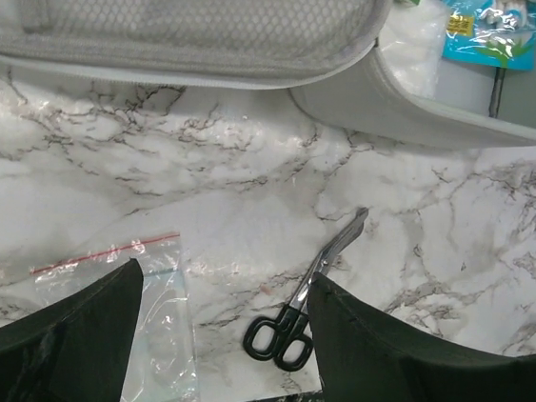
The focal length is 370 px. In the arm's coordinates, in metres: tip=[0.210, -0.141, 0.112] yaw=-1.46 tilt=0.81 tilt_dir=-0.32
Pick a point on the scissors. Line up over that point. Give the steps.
Scissors: pixel (288, 326)
Spot straight below the gripper: (161, 240)
Offset right in the image ≈ 0.095 m
Offset up in the image ≈ -0.073 m
Image right, in the arm's axes = (cos(yaw), sin(yaw)) = (cos(-1.46), sin(-1.46)) = (0.111, -0.994)
Image up, in the arm's axes = (-sin(yaw), cos(yaw)) = (0.994, 0.111)
Move = offset right · image right + offset up · image up = 0.095 · (0.111, -0.994) + (-0.073) · (0.994, 0.111) = (-0.062, -0.103) m
Target = tip + move = (0.210, -0.141) + (-0.062, -0.103) = (0.148, -0.244) m
Length of the move = √((-0.062)² + (-0.103)²) = 0.120 m
Already lined up (within 0.02 m)? 0.120 ≥ 0.02, so no
